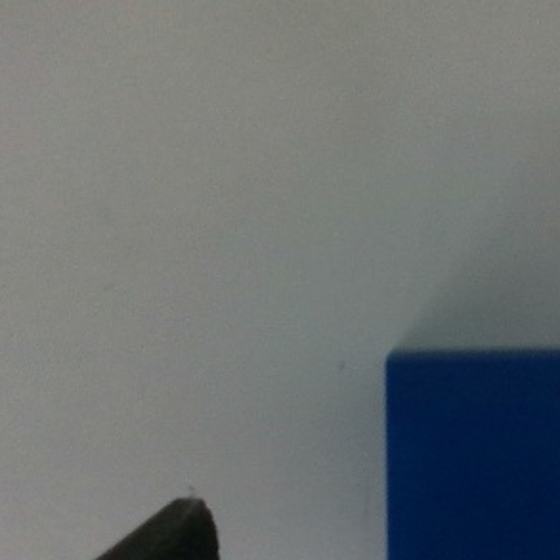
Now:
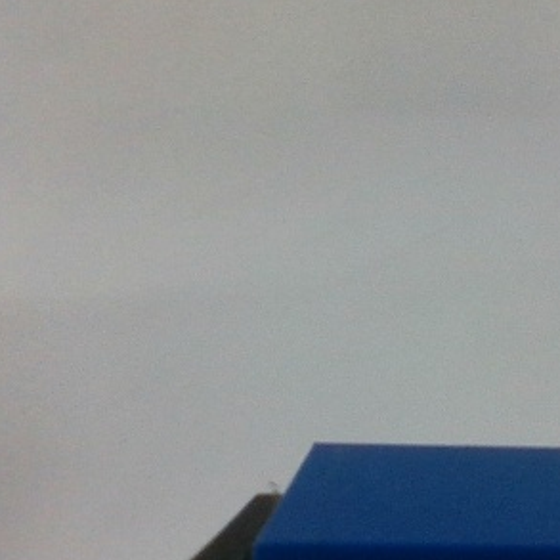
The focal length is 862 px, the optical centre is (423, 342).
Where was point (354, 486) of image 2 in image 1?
moved
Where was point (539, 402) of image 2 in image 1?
out of view
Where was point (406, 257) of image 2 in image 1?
out of view
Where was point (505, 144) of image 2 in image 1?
out of view
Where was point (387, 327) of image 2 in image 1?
out of view
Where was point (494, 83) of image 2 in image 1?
out of view
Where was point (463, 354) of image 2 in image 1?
out of view
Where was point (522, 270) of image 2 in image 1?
out of view
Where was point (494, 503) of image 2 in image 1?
moved
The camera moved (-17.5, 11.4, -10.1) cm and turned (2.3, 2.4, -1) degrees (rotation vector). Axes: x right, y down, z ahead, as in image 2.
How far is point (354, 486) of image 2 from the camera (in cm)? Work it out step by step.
Same point in image 1: it moved, so can't triangulate
Depth ≈ 13.7 cm
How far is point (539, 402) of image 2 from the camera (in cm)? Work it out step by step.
Same point in image 1: out of view, so can't triangulate
Depth ≈ 27.8 cm
